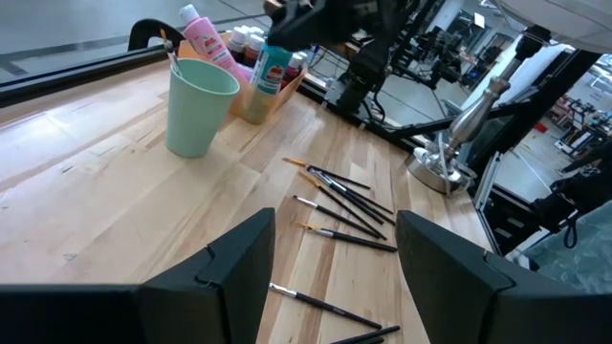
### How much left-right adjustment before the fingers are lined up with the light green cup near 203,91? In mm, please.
Left 127 millimetres.

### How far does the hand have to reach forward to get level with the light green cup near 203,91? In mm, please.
Around 253 millimetres.

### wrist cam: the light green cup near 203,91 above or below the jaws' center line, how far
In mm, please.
Up 26 millimetres.

